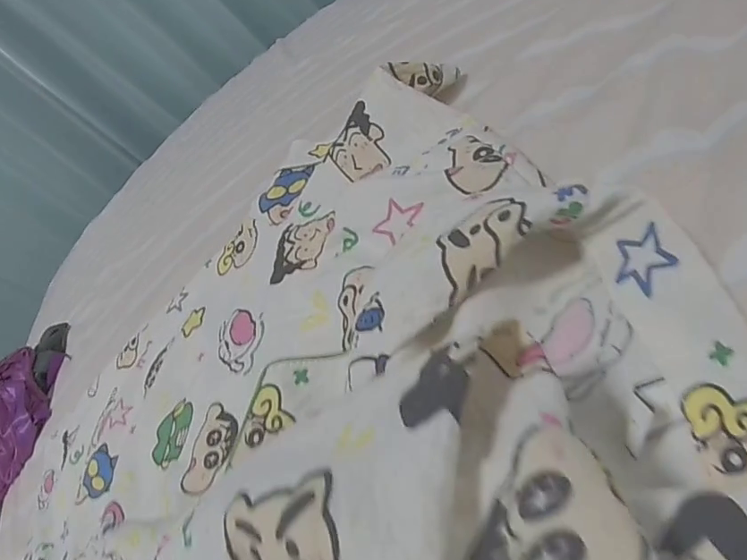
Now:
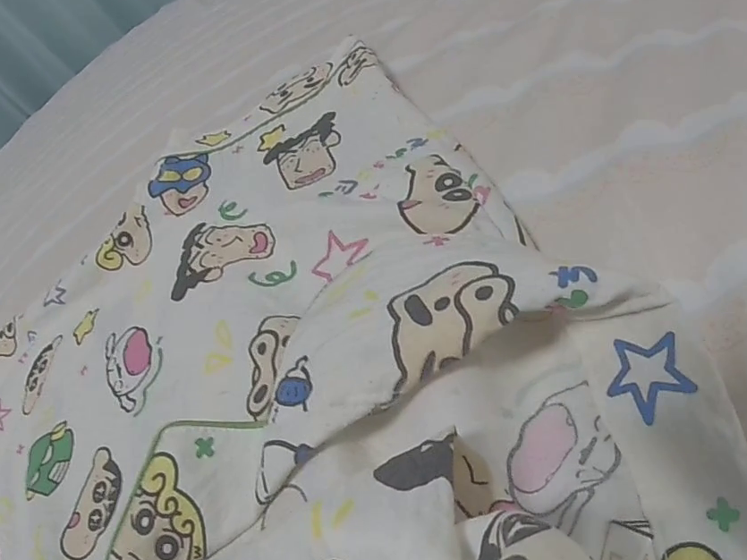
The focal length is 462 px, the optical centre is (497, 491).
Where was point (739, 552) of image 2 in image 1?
moved
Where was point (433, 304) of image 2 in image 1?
moved
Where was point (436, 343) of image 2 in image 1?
moved
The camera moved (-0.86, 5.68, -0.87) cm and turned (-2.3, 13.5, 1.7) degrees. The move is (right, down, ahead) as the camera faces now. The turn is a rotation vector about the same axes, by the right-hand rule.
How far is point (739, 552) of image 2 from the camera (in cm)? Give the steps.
In image 1: it moved, so can't triangulate
Estimated depth ≈ 11.2 cm
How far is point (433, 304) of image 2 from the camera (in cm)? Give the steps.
In image 1: it moved, so can't triangulate
Estimated depth ≈ 12.5 cm
